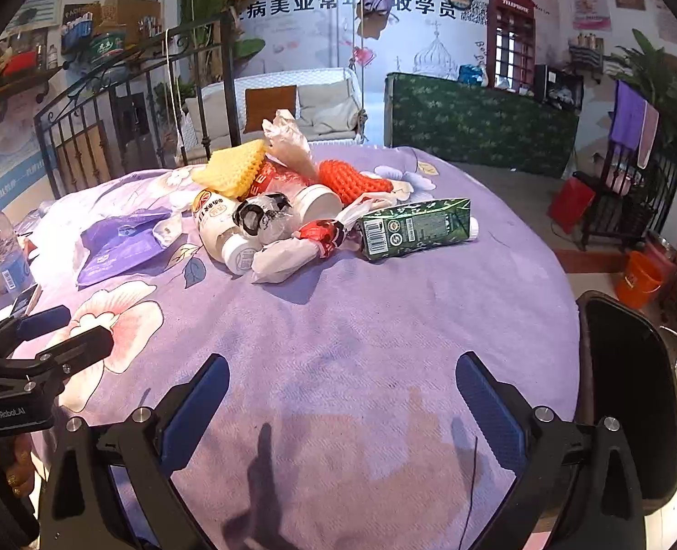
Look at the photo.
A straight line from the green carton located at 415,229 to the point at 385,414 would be 19.2 cm long.
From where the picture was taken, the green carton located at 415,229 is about 28.7 cm away.
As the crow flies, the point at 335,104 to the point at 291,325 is 180.4 cm.
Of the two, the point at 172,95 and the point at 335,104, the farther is the point at 335,104.
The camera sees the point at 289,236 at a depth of 27.2 cm.
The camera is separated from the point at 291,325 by 22.3 cm.
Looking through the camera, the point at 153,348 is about 20.7 cm away.
